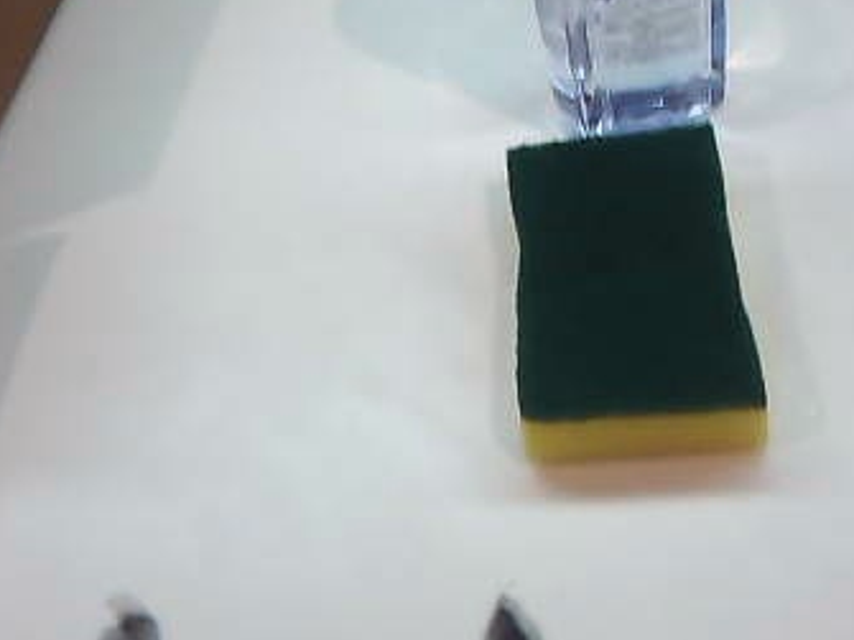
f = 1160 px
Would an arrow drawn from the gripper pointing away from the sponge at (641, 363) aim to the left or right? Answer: Left.
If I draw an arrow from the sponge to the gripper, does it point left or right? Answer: Left.
